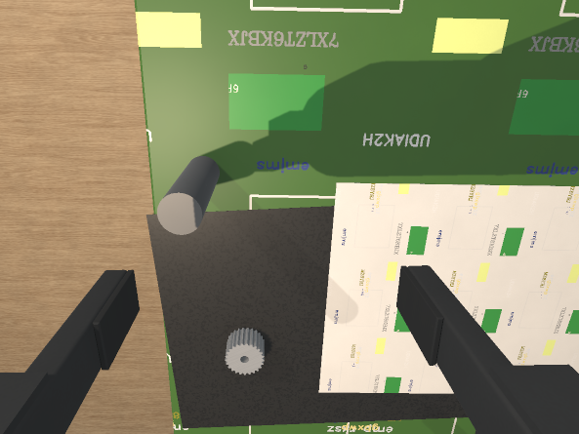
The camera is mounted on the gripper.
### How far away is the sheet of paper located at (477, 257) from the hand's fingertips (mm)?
Around 246 mm

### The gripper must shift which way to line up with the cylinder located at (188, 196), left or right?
Left

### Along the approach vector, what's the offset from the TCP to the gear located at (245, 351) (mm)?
Around 138 mm

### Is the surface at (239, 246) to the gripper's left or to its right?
Left

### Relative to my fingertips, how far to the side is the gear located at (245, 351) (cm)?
Left by 1.8 cm

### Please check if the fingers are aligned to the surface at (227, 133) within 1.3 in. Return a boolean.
False

